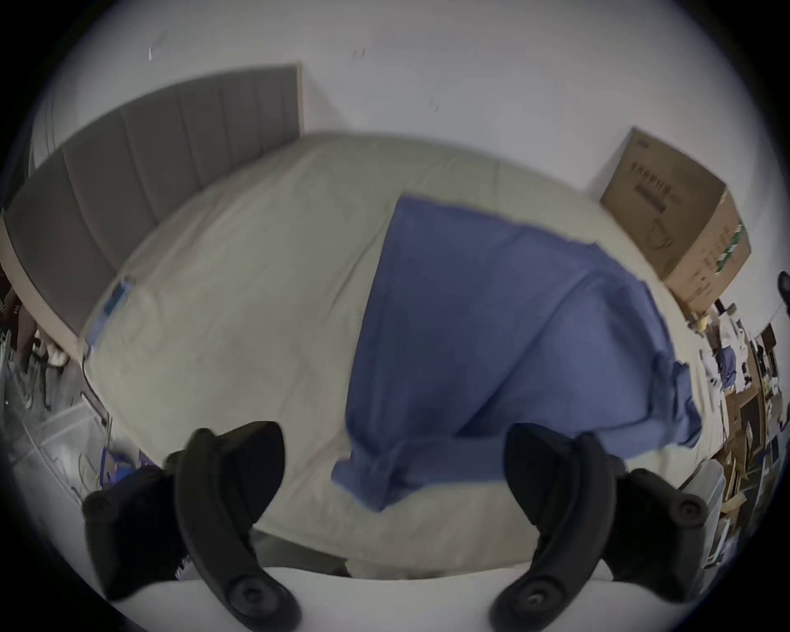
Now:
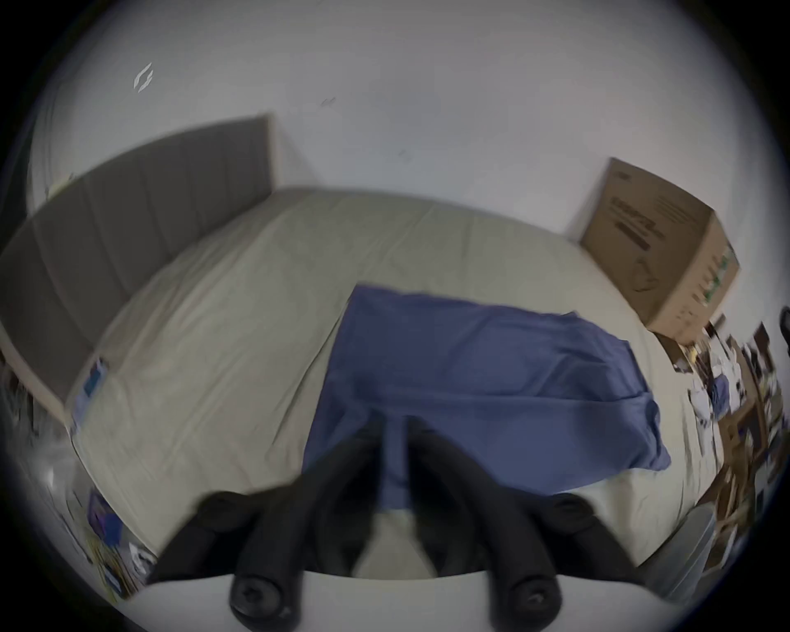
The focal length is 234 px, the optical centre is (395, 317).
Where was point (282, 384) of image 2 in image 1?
[337, 263]
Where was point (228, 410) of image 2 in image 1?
[277, 287]
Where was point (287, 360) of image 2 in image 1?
[340, 245]
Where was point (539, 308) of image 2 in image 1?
[565, 237]
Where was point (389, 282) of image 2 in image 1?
[430, 197]
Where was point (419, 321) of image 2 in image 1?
[461, 225]
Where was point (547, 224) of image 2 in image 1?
[569, 179]
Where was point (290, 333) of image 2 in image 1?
[341, 226]
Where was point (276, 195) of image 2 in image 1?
[304, 138]
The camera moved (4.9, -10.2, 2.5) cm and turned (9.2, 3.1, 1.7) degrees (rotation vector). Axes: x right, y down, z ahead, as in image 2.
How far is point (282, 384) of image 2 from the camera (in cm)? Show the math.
In image 1: (337, 263)
Lens distortion: too large to triangulate
Depth by eye ~ 25.9 cm
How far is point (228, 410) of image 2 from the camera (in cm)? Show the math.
In image 1: (277, 287)
Lens distortion: too large to triangulate
Depth by eye ~ 22.1 cm
